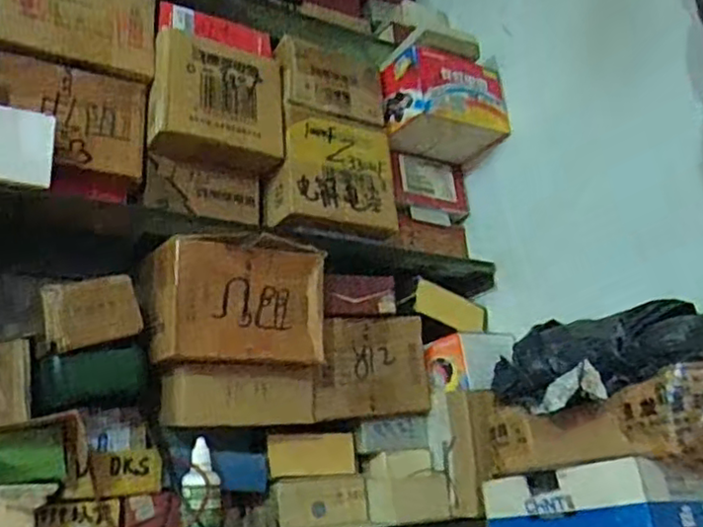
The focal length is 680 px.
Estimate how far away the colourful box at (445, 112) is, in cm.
88.6
